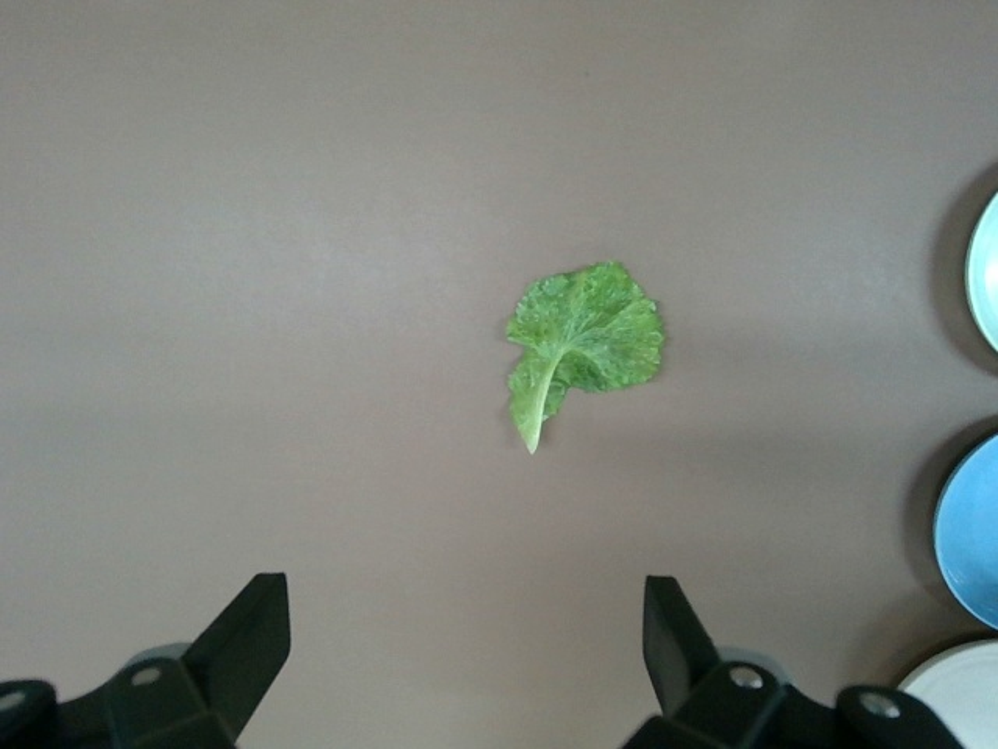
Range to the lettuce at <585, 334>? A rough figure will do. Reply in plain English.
The lettuce at <585, 334> sits about 51 cm away.
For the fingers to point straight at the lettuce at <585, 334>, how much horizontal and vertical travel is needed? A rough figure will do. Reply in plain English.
8 cm right and 7 cm up.
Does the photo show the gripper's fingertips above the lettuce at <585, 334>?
No.
